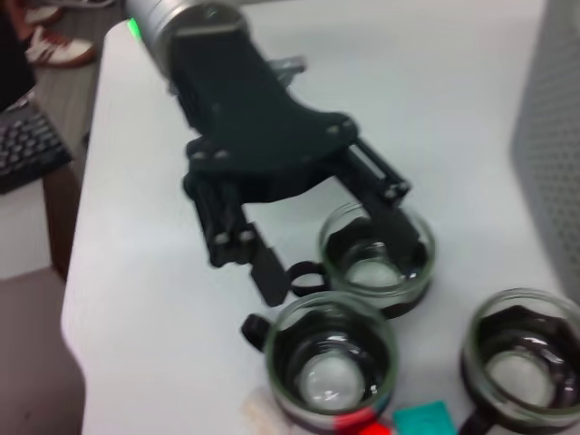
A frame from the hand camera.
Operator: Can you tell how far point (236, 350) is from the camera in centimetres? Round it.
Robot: 35 centimetres.
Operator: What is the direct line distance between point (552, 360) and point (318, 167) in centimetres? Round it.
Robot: 19 centimetres.
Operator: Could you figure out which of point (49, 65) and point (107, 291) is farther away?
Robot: Point (49, 65).
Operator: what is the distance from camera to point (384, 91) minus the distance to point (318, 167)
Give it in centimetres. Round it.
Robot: 25 centimetres.
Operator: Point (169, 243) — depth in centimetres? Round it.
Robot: 41 centimetres.
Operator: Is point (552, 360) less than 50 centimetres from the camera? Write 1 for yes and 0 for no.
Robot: 1
